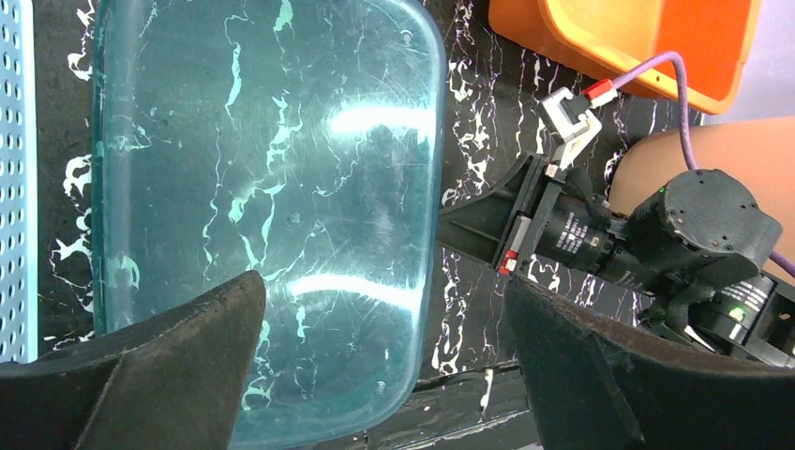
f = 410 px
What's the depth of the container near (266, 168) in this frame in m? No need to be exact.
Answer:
0.34 m
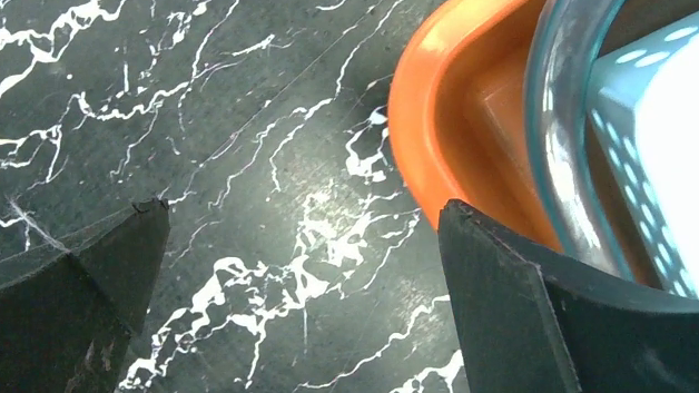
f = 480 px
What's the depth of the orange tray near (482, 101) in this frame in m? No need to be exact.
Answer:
0.26 m
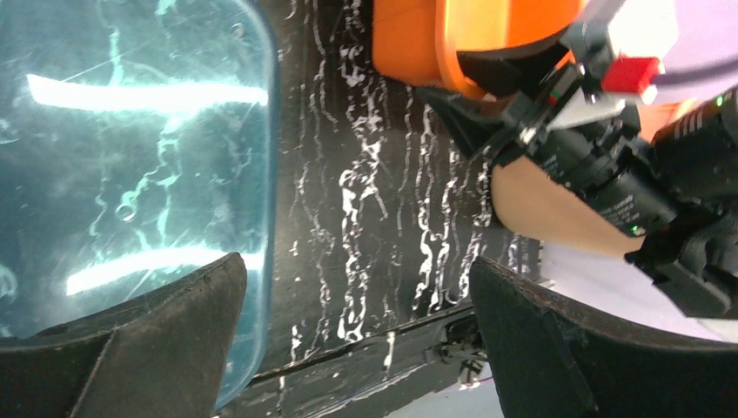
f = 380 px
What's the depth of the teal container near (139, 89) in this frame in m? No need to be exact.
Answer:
0.29 m
